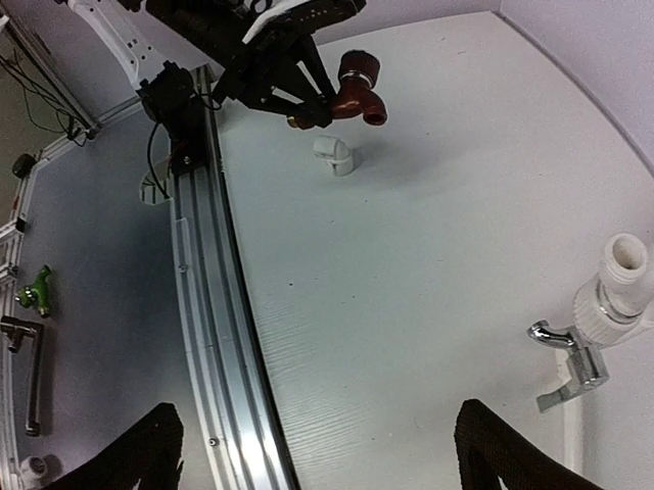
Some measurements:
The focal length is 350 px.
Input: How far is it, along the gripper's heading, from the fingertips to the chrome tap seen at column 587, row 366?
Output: 77 millimeters
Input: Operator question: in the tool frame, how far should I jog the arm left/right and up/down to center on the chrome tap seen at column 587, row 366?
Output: 198 millimeters right / 82 millimeters down
